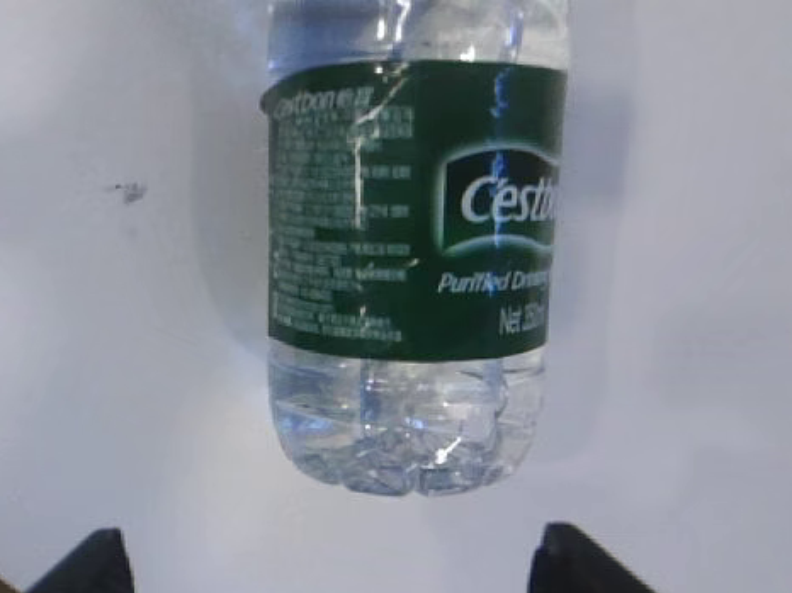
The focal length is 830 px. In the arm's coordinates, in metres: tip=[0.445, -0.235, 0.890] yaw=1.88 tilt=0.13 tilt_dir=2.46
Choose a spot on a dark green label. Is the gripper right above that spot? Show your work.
Dark green label: pixel (413, 170)
Spot straight below the gripper: (294, 414)
Offset right in the picture ≈ 0.022 m
Offset up in the picture ≈ 0.049 m
Picture right, in the arm's axes = (cos(yaw), sin(yaw)) = (cos(1.88), sin(1.88)) = (-0.304, 0.953)
Picture up, in the arm's axes = (-sin(yaw), cos(yaw)) = (-0.953, -0.304)
Move = offset right × picture right + offset up × picture up = 0.022 × (-0.304, 0.953) + 0.049 × (-0.953, -0.304) = (-0.053, 0.006) m
Target = tip + move = (0.445, -0.235) + (-0.053, 0.006) = (0.392, -0.229) m
Length of the move = √((-0.053)² + 0.006²) = 0.053 m
Lined up (within 0.02 m)? 0.053 ≥ 0.02, so no
